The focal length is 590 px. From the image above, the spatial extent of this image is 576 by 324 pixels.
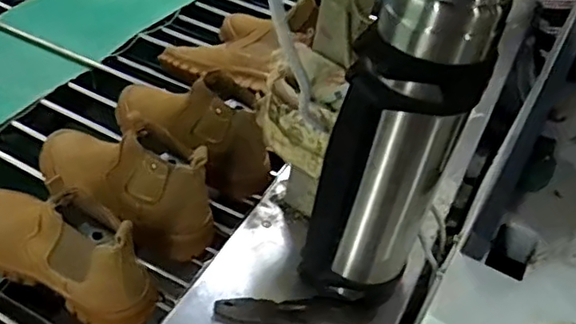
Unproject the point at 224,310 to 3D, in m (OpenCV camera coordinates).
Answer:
(-0.077, 0.179, 0.690)

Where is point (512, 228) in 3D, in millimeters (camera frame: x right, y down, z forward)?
(250, 76, 685)

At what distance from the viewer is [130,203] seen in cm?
77.3

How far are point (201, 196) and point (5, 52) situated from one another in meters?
0.653

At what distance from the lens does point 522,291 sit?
597 mm

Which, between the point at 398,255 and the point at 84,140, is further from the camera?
the point at 84,140

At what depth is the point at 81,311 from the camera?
2.233 feet

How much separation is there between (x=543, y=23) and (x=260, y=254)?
1.085 meters

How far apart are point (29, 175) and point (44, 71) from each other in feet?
0.894

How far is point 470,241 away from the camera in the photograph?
617 mm

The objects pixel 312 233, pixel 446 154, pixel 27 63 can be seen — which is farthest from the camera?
pixel 27 63

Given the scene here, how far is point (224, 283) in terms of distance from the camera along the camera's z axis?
2.399 ft

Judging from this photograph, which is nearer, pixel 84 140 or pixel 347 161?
pixel 347 161

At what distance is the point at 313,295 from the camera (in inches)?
29.21

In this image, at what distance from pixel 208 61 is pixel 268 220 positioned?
38.3 cm

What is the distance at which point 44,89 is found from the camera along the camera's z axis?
1.058m

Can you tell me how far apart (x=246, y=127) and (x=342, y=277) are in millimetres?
274

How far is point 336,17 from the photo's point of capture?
64.3cm

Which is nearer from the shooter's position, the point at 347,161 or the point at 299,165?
the point at 347,161

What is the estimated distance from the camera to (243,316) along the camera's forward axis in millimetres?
688

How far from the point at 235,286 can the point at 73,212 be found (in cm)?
21.9

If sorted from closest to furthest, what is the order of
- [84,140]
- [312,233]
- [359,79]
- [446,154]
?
[359,79] → [446,154] → [312,233] → [84,140]

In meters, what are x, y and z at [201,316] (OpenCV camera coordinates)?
(-0.103, 0.184, 0.683)
